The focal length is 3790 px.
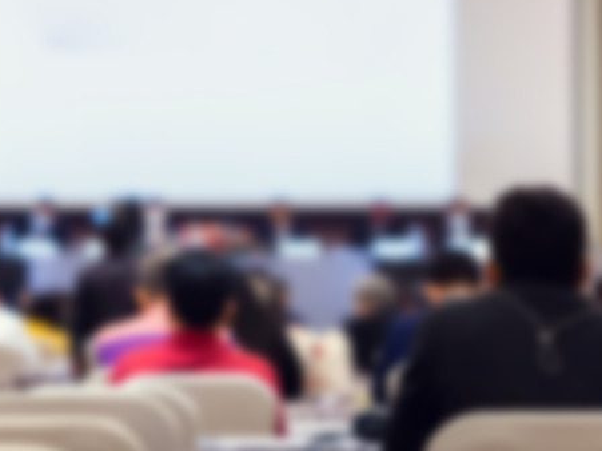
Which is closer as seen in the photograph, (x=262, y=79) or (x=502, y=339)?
(x=502, y=339)

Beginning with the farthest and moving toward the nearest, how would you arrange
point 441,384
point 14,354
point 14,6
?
point 14,6, point 14,354, point 441,384

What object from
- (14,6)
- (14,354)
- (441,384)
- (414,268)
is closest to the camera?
(441,384)

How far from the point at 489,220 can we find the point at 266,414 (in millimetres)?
1957

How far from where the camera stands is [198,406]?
819 centimetres

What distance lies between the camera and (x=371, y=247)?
28.4 meters

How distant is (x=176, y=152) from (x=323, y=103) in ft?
4.14

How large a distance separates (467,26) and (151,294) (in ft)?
66.1

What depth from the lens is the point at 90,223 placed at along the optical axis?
30741mm

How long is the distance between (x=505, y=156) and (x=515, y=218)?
2609cm

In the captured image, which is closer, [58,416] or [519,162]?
[58,416]

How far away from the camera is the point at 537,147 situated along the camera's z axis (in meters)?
32.0

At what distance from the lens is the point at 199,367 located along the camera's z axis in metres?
9.39

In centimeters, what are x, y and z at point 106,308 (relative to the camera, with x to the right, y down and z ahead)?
(-81, 35, 1581)

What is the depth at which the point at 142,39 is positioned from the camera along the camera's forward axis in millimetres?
30882

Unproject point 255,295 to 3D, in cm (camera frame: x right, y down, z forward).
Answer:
(-16, 24, 1311)

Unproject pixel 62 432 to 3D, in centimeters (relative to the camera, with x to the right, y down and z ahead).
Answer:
(-34, 30, 542)

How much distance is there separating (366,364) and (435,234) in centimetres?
1382

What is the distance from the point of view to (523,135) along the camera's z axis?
32022mm

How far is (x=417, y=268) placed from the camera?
26.5 m

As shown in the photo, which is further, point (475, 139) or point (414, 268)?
point (475, 139)

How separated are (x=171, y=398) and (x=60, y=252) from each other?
20.8 meters

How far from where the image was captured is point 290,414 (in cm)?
1098
